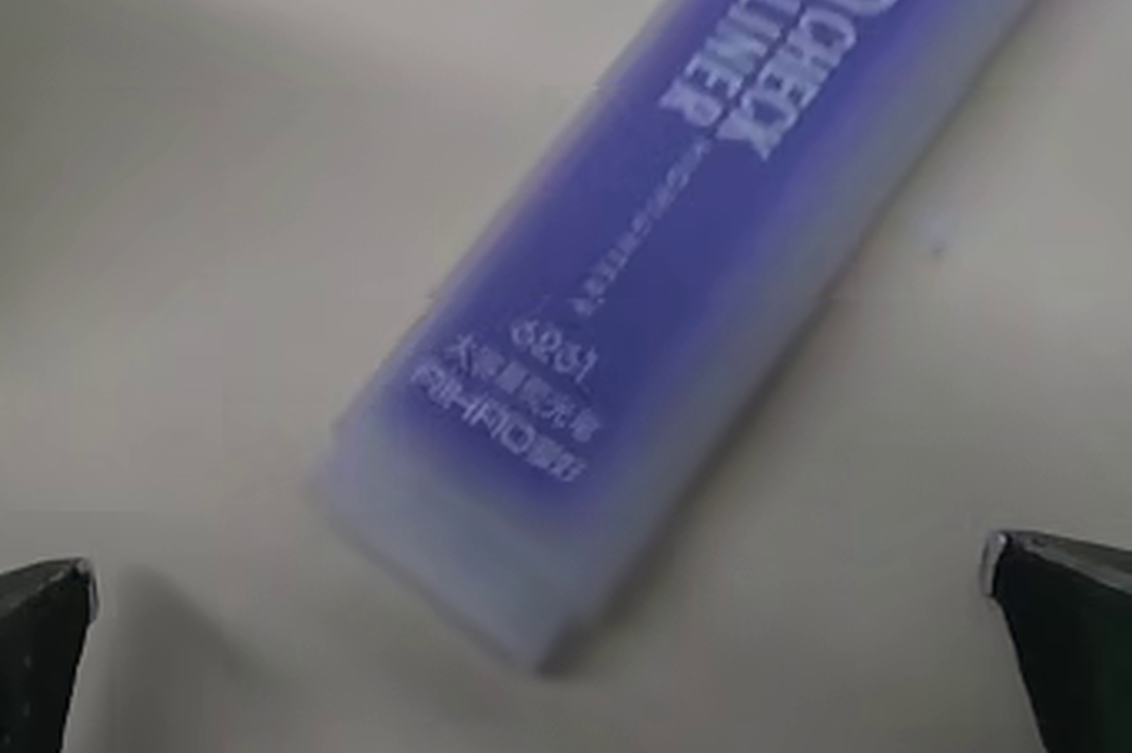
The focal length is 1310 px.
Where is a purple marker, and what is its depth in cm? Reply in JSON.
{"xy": [775, 160], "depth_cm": 10.2}
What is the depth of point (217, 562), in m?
0.117
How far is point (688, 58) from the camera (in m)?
0.105
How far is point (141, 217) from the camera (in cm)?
13.0
